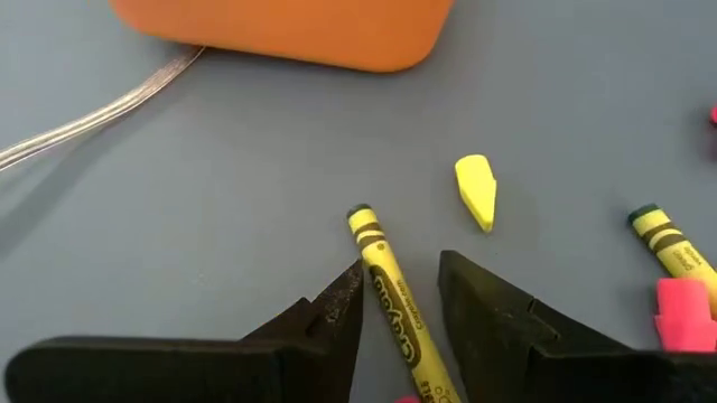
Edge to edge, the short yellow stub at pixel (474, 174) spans 1 cm.
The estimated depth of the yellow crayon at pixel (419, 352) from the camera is 9 cm.
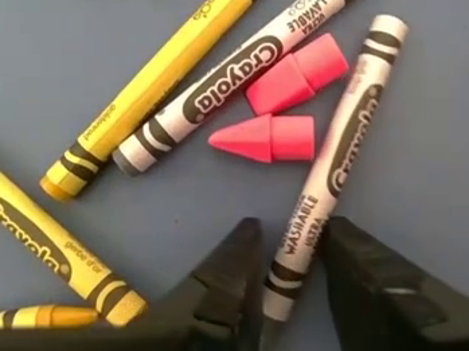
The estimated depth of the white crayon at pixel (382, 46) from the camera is 11 cm.
